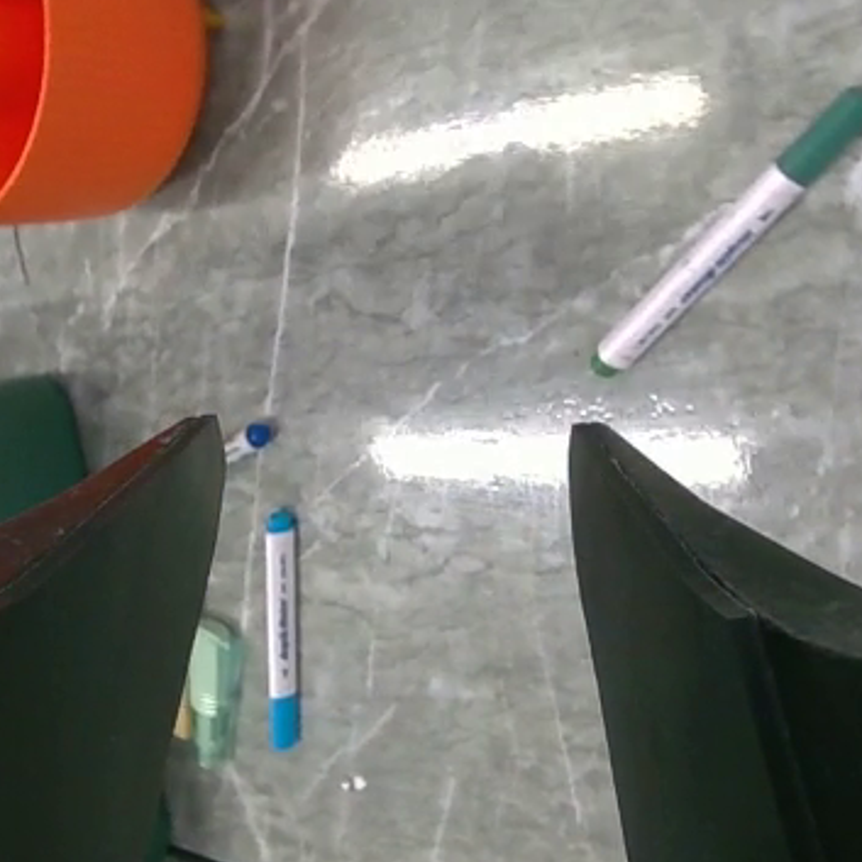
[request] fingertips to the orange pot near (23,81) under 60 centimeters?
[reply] yes
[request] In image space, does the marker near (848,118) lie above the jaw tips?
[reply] Yes.
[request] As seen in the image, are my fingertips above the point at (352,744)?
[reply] Yes.
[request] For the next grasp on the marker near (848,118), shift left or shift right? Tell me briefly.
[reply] Going by the photo, right.
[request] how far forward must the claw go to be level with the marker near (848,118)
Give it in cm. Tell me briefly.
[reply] Estimated 14.5 centimeters.
